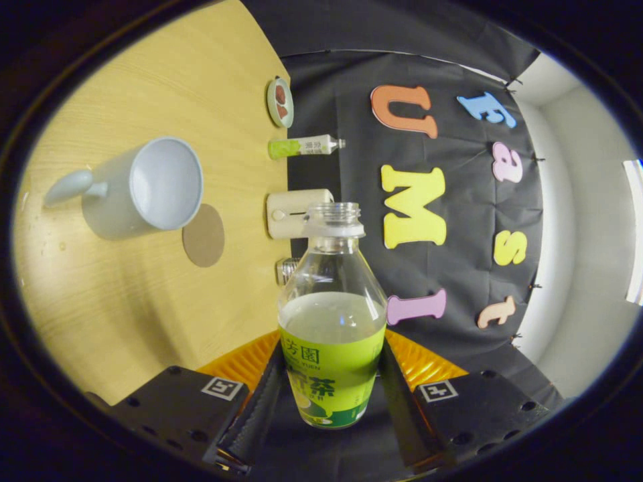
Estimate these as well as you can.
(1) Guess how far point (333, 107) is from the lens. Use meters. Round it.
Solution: Approximately 0.64m.
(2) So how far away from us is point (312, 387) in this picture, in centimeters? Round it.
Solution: Approximately 10cm.
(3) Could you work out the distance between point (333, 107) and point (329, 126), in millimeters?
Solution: Approximately 103mm.
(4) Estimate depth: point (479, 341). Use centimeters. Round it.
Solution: Approximately 75cm.
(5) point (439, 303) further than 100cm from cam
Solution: No.
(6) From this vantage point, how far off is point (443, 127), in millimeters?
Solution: Approximately 619mm.
